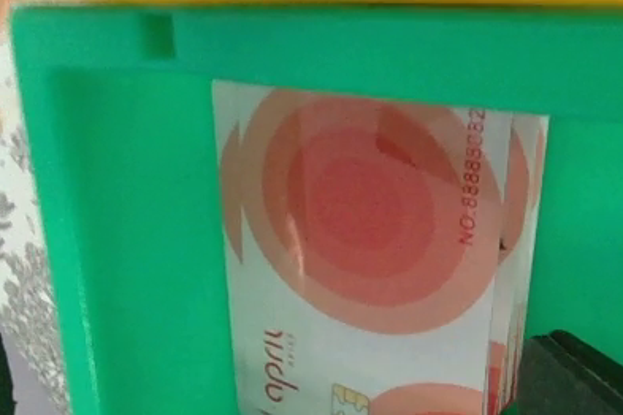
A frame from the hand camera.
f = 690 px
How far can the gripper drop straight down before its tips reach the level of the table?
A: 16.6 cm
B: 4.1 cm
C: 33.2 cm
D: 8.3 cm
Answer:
D
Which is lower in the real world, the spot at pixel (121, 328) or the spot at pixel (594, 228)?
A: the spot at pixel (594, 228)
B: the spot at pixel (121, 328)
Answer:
A
